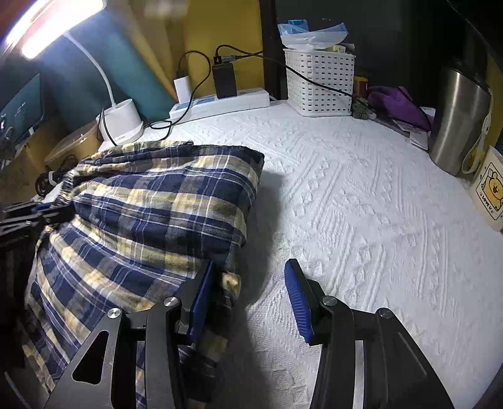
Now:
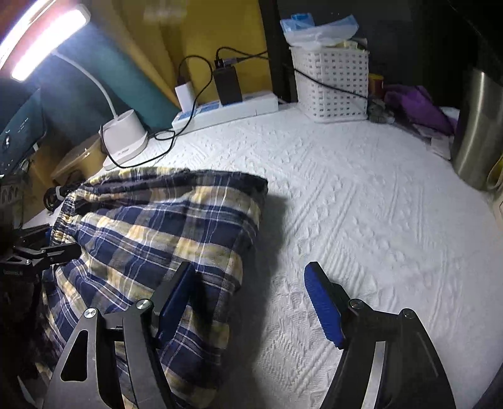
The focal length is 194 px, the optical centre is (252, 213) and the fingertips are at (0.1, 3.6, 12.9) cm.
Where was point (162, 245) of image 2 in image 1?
[160, 203]
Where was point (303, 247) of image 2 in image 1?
[299, 210]
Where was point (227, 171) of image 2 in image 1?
[228, 146]
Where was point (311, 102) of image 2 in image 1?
[301, 98]
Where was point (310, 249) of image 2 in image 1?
[304, 211]
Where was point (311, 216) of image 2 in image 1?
[303, 187]
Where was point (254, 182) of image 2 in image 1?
[252, 154]
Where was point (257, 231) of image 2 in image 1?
[256, 195]
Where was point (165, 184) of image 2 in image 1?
[169, 154]
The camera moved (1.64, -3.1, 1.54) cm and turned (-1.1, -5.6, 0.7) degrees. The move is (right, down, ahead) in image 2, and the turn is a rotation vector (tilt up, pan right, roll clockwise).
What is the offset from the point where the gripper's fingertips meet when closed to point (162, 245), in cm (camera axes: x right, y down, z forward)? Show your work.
Match in image 1: (160, 203)
Lens distortion: small
Corrected for the turn = (160, 203) rotated by (1.1, 5.6, -0.7) degrees = (182, 201)
Parallax in y = 201 − 245 = -44 px
Pixels from centre = 201 − 213 = -12 px
Depth = (focal length × move down − pixels from centre × move ahead) / parallax = (194 × (-3.1) − (-12) × 1.54) / (-44) = (-601.4 − (-18.48)) / (-44) = -582.92 / (-44) = 13.2 cm
Right of the camera ≈ -6.6 cm
Down from the camera ≈ 2.3 cm
From the fingertips = (right, down, depth) − fingertips = (-6.6, 2.3, 13.2) − (0.1, 3.6, 12.9) = (-6.7, -1.3, 0.3) cm
Would the fingertips close on that exact spot? no
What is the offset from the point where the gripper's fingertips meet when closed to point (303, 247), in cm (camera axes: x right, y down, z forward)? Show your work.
Match in image 1: (299, 210)
Lens distortion: small
Corrected for the turn = (299, 210) rotated by (1.1, 5.6, -0.7) degrees = (320, 205)
Parallax in y = 205 − 247 = -42 px
Pixels from centre = 205 − 213 = -8 px
Depth = (focal length × move down − pixels from centre × move ahead) / parallax = (194 × (-3.1) − (-8) × 1.54) / (-42) = (-601.4 − (-12.32)) / (-42) = -589.08 / (-42) = 14.0 cm
Right of the camera ≈ 3.9 cm
Down from the camera ≈ 2.5 cm
From the fingertips = (right, down, depth) − fingertips = (3.9, 2.5, 14.0) − (0.1, 3.6, 12.9) = (3.8, -1.1, 1.1) cm
Would the fingertips close on that exact spot? maybe
